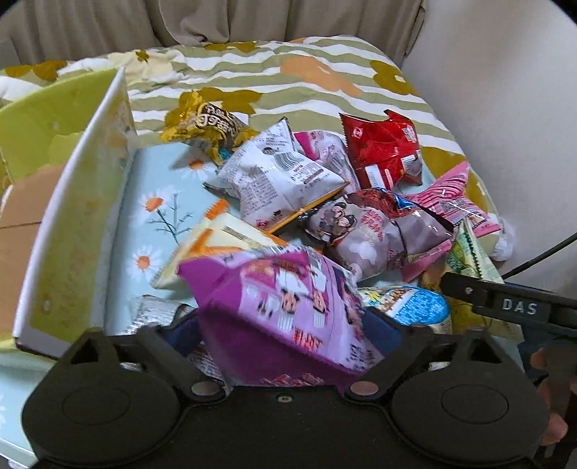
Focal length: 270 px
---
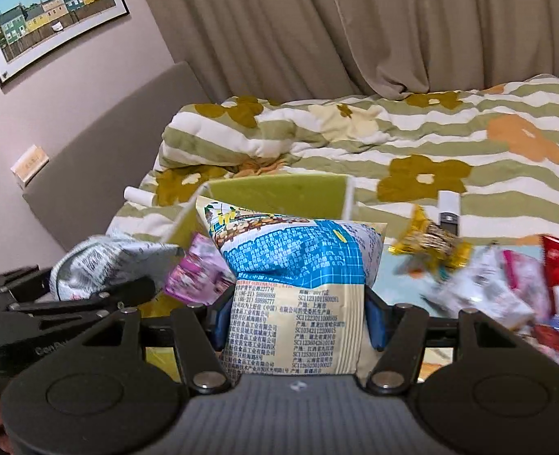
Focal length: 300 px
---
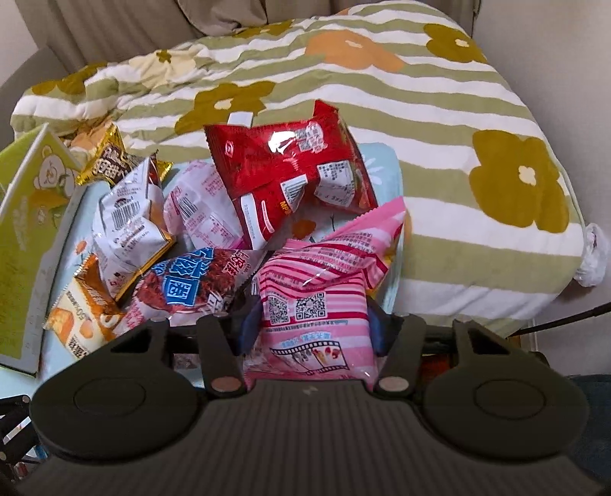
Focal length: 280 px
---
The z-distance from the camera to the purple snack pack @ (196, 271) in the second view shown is 0.406 metres.
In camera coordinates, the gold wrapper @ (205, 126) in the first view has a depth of 0.265 metres.
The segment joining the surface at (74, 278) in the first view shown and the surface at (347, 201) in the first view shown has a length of 0.241 metres.
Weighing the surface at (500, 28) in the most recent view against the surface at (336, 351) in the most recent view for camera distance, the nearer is the surface at (336, 351) in the most recent view.
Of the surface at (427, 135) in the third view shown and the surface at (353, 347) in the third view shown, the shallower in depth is the surface at (353, 347) in the third view shown.
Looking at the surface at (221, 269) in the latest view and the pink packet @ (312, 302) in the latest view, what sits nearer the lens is the pink packet @ (312, 302) in the latest view.
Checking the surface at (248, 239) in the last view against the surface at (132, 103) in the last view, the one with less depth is the surface at (248, 239) in the last view.
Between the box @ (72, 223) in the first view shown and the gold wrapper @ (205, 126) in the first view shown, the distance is 0.178 metres.
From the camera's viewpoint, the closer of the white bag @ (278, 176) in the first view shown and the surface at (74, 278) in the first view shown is the surface at (74, 278) in the first view shown.
